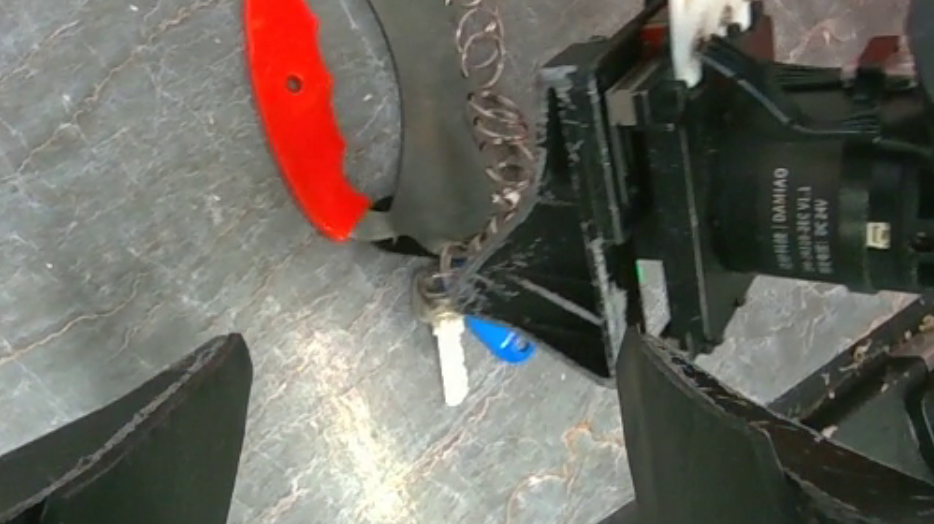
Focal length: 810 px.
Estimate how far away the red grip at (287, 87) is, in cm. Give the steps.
Actual size ≈ 2.8 cm
Edges: (254, 95), (329, 77)
Apparent size = √((329 − 254)² + (95 − 77)²) = 77 px
Distance from the camera = focal length × actual size ÷ apparent size = 810 × 2.8 ÷ 77 = 29.5 cm
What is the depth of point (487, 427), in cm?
32.0
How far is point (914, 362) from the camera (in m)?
0.428
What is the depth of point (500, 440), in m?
0.322
